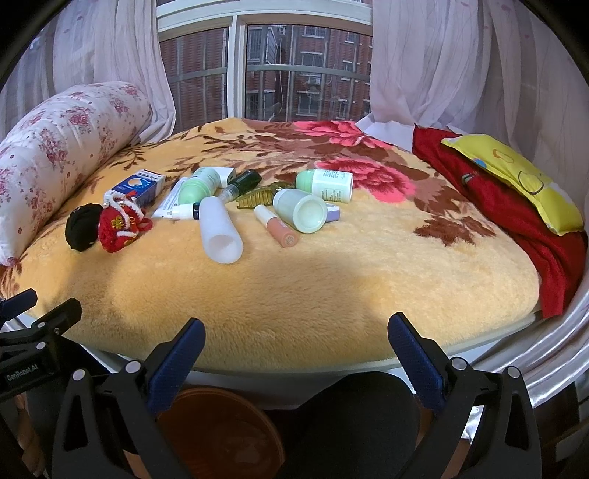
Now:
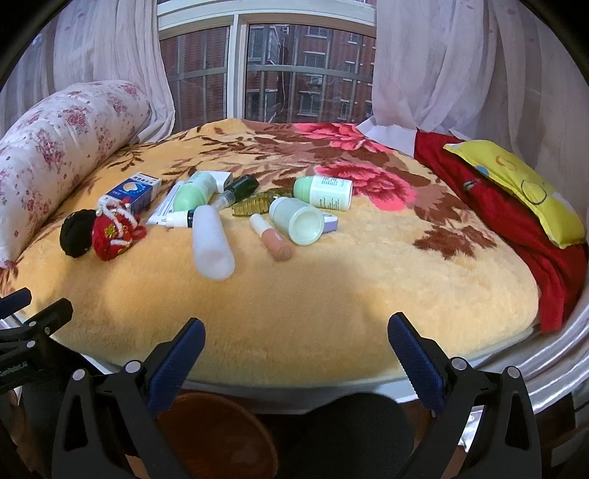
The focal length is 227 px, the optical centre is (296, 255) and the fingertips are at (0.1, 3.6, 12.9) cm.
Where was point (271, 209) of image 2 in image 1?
[275, 200]
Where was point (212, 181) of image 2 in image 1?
[216, 176]
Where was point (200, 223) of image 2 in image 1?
[207, 211]
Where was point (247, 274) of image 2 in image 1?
[253, 259]
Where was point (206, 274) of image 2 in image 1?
[214, 258]
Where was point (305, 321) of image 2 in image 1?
[312, 302]
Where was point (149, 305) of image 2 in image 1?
[157, 292]
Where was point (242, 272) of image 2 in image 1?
[248, 258]
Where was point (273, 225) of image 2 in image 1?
[278, 215]
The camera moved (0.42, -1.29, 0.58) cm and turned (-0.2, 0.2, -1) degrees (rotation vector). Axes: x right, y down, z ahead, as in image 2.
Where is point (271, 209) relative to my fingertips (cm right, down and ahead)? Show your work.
Match in image 1: (275, 200)
Lens distortion: small
Corrected for the turn = (275, 200) rotated by (0.2, -0.2, 1) degrees = (275, 199)
Parallax in y = 199 - 209 = -10 px
Pixels from centre = 199 - 255 = -56 px
Depth = (focal length · move down - pixels from centre · move ahead) / parallax = (227 · (-1.29) - (-56) · 0.58) / (-10) = (-292.83 - (-32.48)) / (-10) = -260.35 / (-10) = 26.0 cm
Right of the camera = (x - centre x) · depth / focal length = (271 - 296) · 26.0 / 227 = -2.9 cm
Down from the camera = (y - centre y) · depth / focal length = (209 - 255) · 26.0 / 227 = -5.3 cm
From the fingertips = (right, down, depth) - fingertips = (-2.9, -5.3, 26.0) - (0.1, 3.6, 12.9) = (-3.0, -8.9, 13.1) cm
Between the fingers? no
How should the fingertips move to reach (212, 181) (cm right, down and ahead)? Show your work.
Match in image 1: (216, 176)
Lens distortion: small
Corrected for the turn = (216, 176) rotated by (0.2, -0.2, 1) degrees = (216, 174)
Parallax in y = 174 - 181 = -7 px, too small to triangulate
Depth ≈ 31.3 cm
Right of the camera ≈ -12.7 cm
Down from the camera ≈ -11.2 cm
From the fingertips = (right, down, depth) - fingertips = (-12.7, -11.2, 31.3) - (0.1, 3.6, 12.9) = (-12.8, -14.8, 18.4) cm
Between the fingers? no
